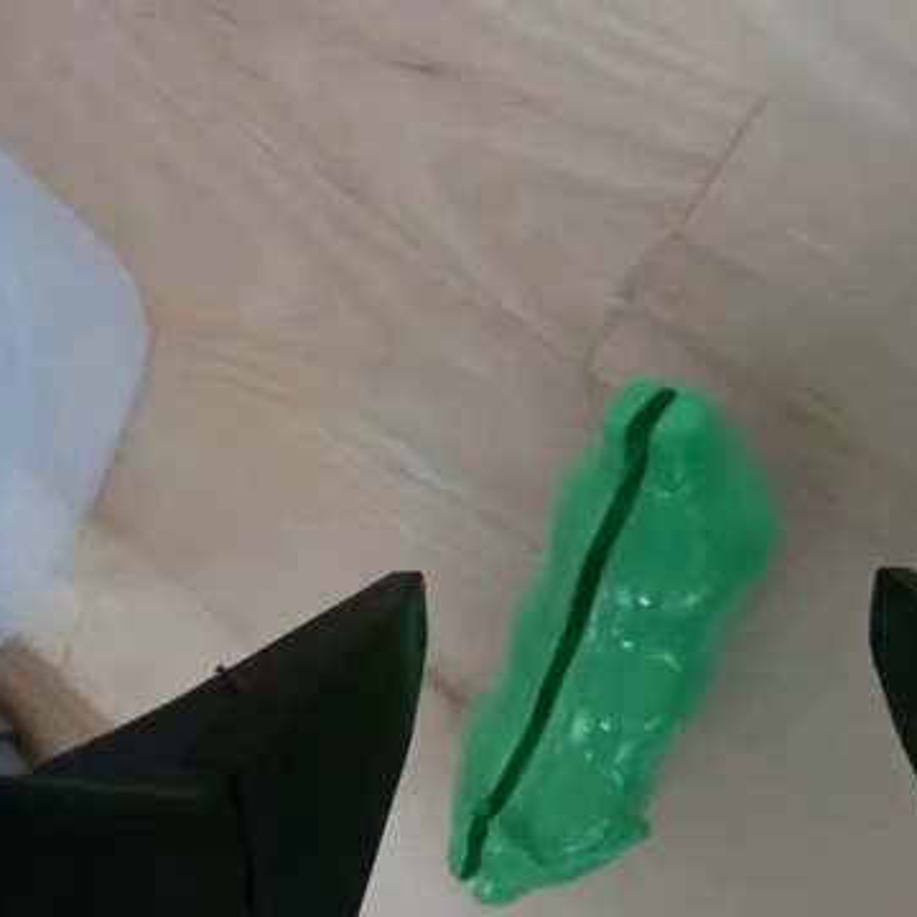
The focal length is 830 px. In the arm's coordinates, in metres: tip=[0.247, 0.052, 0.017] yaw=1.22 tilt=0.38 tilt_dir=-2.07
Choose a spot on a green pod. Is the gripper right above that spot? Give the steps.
Green pod: pixel (625, 635)
Going straight down, the gripper lands at: (647, 604)
Error right in the picture: about -0.004 m
Error up in the picture: about -0.005 m
Picture right, in the arm's axes = (cos(yaw), sin(yaw)) = (cos(1.22), sin(1.22)) = (0.344, 0.939)
Picture up, in the arm's axes = (-sin(yaw), cos(yaw)) = (-0.939, 0.344)
Move = error right * picture right + error up * picture up = -0.004 * (0.344, 0.939) + (-0.005) * (-0.939, 0.344) = (0.003, -0.005) m
Target = tip + move = (0.247, 0.052) + (0.003, -0.005) = (0.250, 0.047) m
Length of the move = sqrt(0.003^2 + (-0.005)^2) = 0.006 m
Lined up (within 0.02 m)? 0.006 < 0.02, so yes
